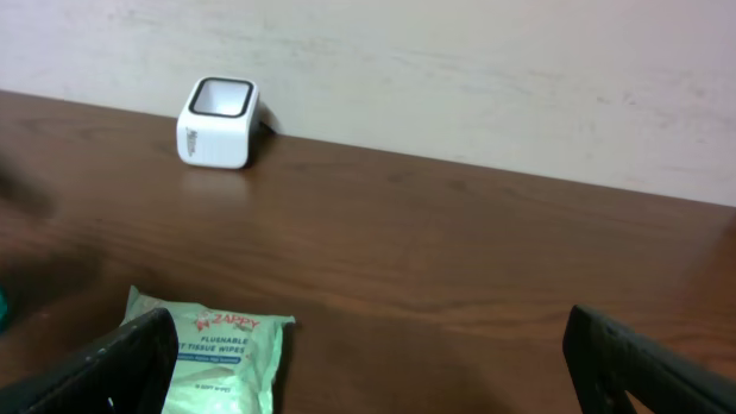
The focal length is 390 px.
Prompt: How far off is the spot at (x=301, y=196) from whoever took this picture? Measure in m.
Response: About 0.463 m

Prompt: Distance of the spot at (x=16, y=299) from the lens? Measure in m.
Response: About 0.285 m

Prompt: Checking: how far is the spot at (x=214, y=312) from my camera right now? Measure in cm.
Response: About 25.9 cm

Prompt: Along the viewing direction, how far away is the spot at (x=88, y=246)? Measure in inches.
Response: About 13.5 in

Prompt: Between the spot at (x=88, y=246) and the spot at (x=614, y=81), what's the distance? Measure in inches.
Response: About 26.0 in

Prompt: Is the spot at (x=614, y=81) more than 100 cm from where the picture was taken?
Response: Nope

